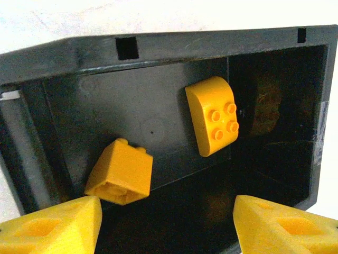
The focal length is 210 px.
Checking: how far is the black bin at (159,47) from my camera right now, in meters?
About 0.073 m.
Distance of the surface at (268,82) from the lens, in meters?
About 0.150 m.
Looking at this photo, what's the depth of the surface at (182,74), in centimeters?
About 16.2 cm.
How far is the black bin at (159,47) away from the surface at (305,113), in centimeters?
About 11.3 cm.
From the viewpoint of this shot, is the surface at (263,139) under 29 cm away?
Yes.
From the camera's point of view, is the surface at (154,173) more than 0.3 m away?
No.
